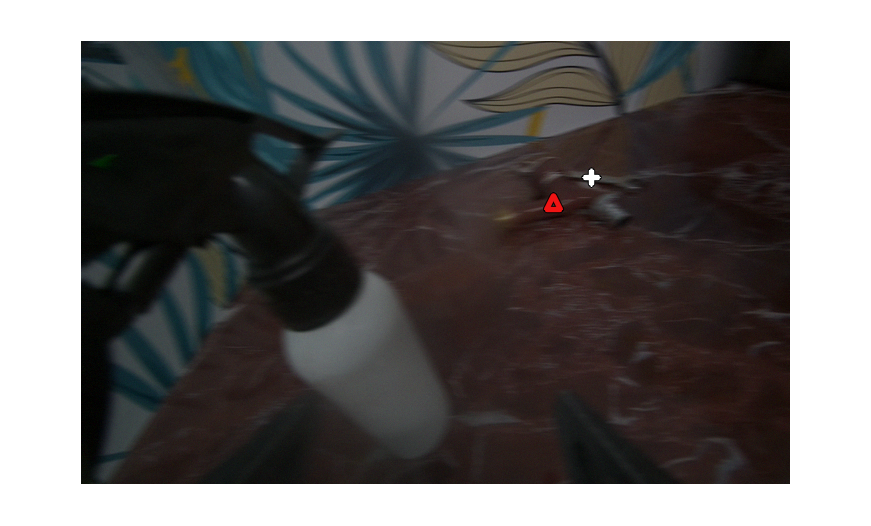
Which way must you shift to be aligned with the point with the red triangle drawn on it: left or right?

Right.

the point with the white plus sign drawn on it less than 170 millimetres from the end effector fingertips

Nope.

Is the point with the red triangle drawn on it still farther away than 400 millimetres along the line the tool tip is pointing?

Nope.

